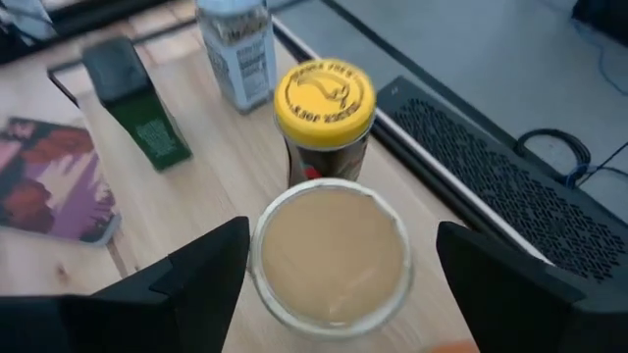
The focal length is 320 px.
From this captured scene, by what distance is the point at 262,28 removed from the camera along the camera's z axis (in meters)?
0.222

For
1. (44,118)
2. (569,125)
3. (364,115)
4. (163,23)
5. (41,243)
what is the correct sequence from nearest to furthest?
(364,115) < (41,243) < (44,118) < (163,23) < (569,125)

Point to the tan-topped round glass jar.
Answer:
(333, 254)

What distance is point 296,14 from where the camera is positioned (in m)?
1.787

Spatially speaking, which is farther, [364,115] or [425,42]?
[425,42]

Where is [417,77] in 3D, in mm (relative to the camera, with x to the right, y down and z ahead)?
(508, -503, 1576)

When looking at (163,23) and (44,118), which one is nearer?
(44,118)

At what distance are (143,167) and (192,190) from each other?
0.048 meters

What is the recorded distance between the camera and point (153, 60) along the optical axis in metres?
0.516

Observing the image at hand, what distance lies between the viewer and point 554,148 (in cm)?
137.5

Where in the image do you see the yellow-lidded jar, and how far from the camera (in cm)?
(324, 102), 14.4 cm

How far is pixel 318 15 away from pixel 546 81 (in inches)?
48.97

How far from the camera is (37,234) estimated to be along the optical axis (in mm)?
365

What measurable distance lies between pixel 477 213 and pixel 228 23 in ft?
1.127

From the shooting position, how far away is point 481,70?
5.305 ft

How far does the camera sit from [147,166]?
25.4 centimetres

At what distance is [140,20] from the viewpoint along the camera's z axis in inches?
22.25

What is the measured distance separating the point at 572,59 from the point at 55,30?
2.172 meters

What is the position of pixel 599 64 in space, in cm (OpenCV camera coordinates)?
(149.3, -60.4, 165.5)
